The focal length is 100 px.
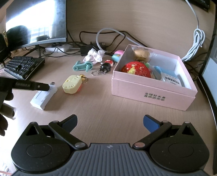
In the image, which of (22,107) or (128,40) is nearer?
(22,107)

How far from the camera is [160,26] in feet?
0.988

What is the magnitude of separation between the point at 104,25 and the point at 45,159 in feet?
1.544

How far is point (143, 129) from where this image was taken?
0.188 meters

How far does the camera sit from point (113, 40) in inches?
16.22

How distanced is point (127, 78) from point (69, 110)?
0.488 feet

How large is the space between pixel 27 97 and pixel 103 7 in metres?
0.447

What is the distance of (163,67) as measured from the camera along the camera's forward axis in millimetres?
336

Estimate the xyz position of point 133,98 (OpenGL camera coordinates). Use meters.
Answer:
(0.057, -0.017, -0.237)

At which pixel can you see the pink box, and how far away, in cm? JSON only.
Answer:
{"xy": [153, 86], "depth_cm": 19.5}

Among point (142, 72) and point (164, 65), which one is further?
point (164, 65)

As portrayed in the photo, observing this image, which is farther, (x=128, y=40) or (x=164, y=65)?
(x=128, y=40)

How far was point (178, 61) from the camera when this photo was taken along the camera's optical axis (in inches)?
11.58

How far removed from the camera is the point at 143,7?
271 millimetres

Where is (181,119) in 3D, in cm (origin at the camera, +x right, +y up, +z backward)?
(17.7, -6.7, -19.7)

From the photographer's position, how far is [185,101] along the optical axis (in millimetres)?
187

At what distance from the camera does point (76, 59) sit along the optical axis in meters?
0.397
